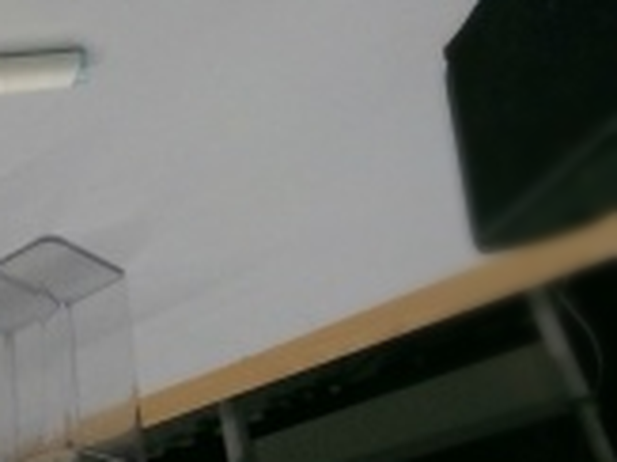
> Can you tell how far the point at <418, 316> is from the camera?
Maybe 58 centimetres.
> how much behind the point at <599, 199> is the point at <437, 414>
My estimate is 183 centimetres.
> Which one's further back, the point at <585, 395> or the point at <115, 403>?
The point at <585, 395>, it's more distant.
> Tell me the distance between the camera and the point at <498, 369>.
Approximately 189 centimetres.
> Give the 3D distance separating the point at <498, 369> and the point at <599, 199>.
Around 187 centimetres.
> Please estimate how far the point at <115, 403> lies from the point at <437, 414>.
That's roughly 161 centimetres.
